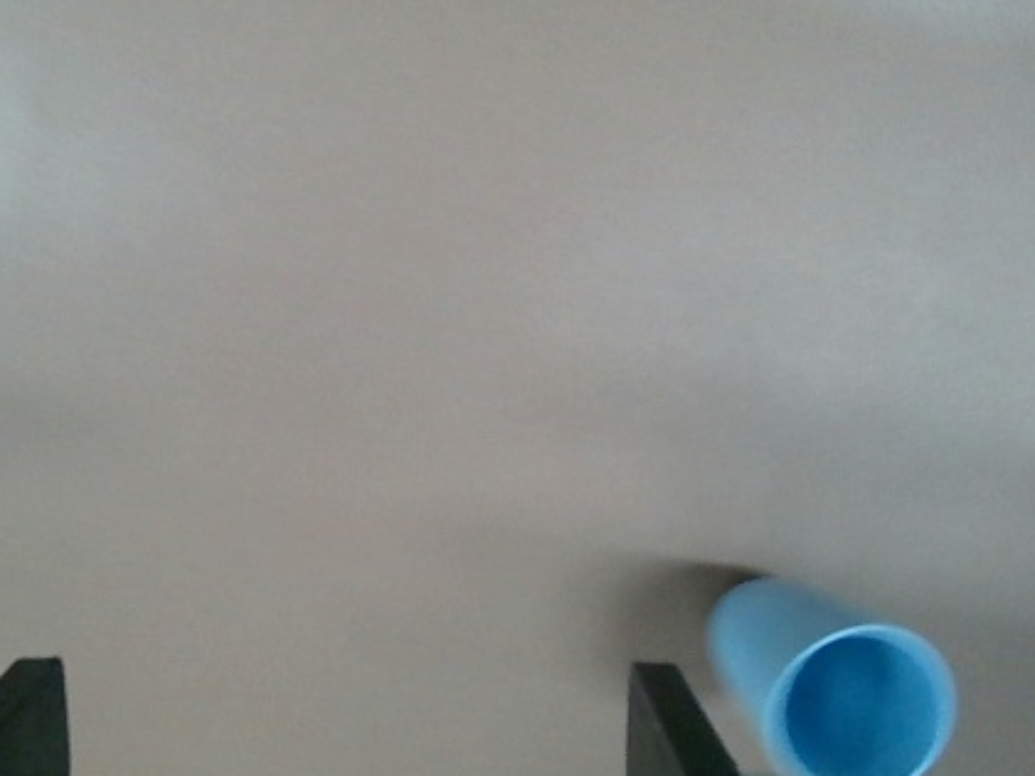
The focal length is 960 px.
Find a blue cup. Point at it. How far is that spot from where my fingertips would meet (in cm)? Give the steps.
Where the fingertips would meet: at (347, 718), depth ≈ 16.4 cm
Blue cup: at (851, 698), depth ≈ 45.3 cm
Forward = object depth - fingertip depth = 45.3 - 16.4 = 28.9 cm
Right of the fingertips ≈ 22.3 cm
Down from the fingertips ≈ 10.0 cm
Straight-line distance = √(forward² + right² + down²) = √(28.9² + 22.3² + 10.0²) = 37.8 cm
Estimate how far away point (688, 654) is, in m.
0.501
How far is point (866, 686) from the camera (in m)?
0.450
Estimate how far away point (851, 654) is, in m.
0.462
